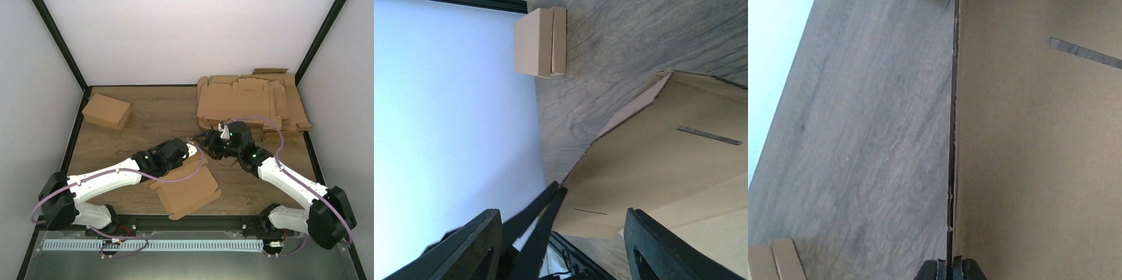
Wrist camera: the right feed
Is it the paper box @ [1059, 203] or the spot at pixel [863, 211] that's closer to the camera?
the paper box @ [1059, 203]
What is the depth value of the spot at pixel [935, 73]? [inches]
13.0 in
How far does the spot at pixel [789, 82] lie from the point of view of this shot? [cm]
52.8 cm
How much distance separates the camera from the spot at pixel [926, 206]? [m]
0.315 m
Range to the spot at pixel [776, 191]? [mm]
513 mm
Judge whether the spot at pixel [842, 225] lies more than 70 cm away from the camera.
no
